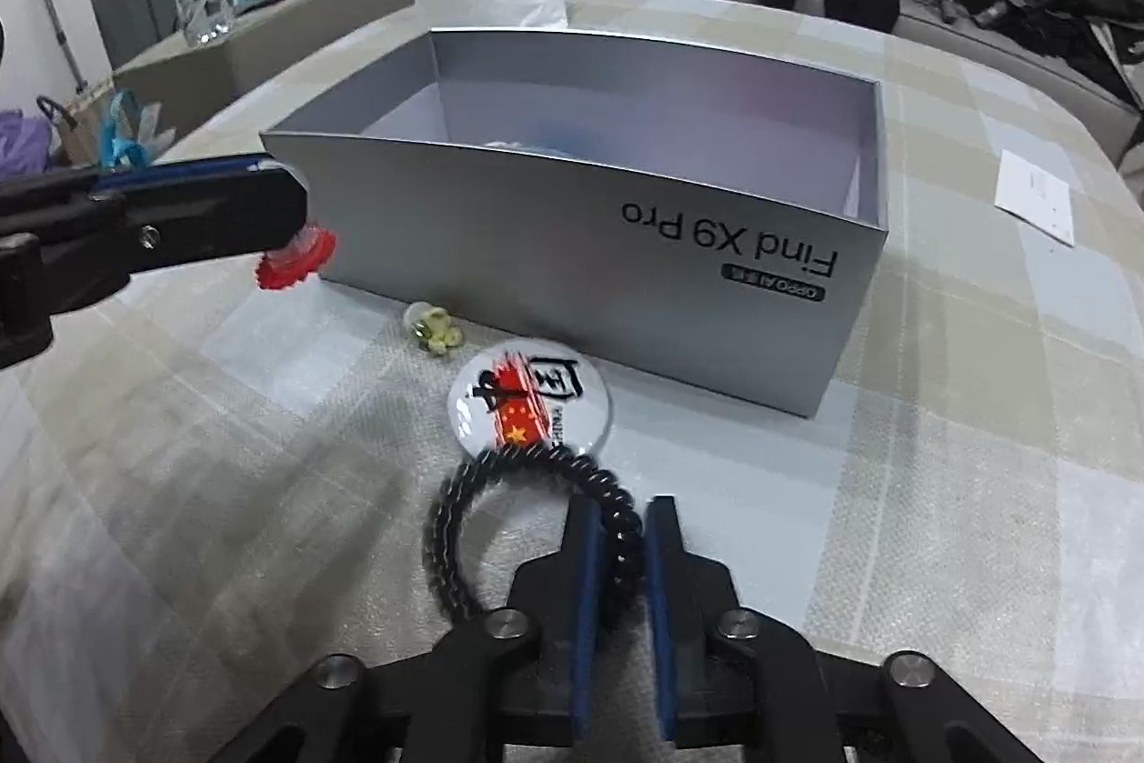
(1) Teleop here, how wide is the round badge so I can set the jaws?
Solution: 4 centimetres
(2) Compare the round badge with the white paper slip: which one is closer to the camera?
Solution: the round badge
(3) Depth of the grey box from the viewer?
Solution: 11 centimetres
(4) Estimate, in the real 3D scene, the distance from the round badge @ (527, 390) to the white paper slip @ (1028, 189).
Solution: 29 centimetres
